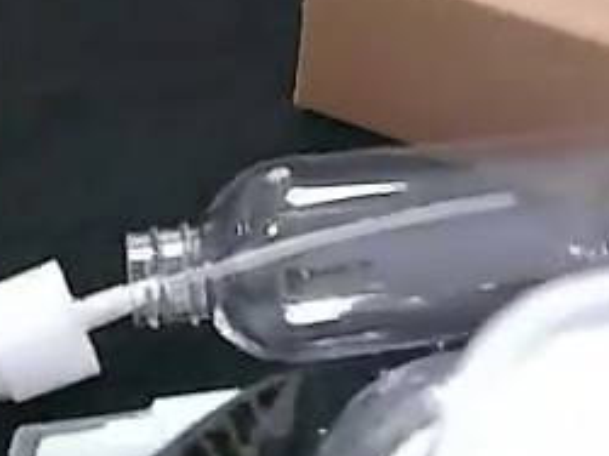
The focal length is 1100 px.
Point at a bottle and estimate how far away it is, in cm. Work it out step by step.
Pixel: (348, 253)
Edge pixels: (240, 176), (273, 357)
Size in pixels = sqrt((273 - 240)^2 + (357 - 176)^2) = 184 px
Real size ≈ 3.7 cm
Depth = focal length * real size / size in pixels = 1100 * 3.7 / 184 = 22.1 cm
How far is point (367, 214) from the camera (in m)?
0.219
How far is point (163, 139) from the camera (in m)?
0.257
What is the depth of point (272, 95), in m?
0.271
